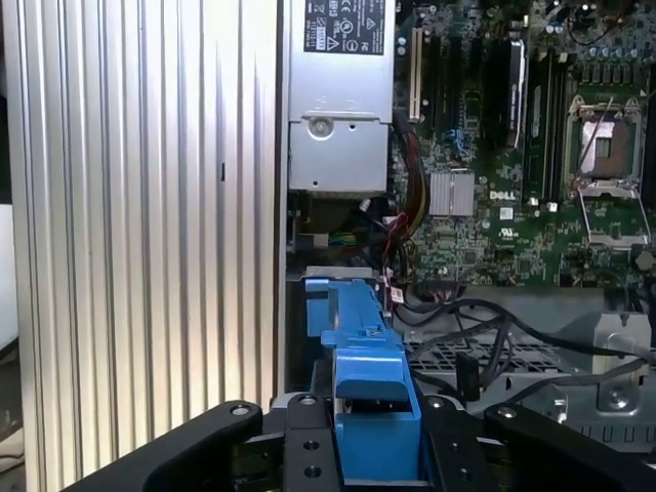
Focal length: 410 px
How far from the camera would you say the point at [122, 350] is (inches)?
About 17.6 inches.
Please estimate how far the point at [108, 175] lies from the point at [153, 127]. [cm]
About 7.4 centimetres.
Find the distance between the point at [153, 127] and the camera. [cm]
About 43.1 centimetres.
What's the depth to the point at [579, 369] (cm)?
About 35.4 centimetres.
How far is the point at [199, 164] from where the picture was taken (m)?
About 0.435 metres.
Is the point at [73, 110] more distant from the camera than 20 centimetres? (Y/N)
Y.
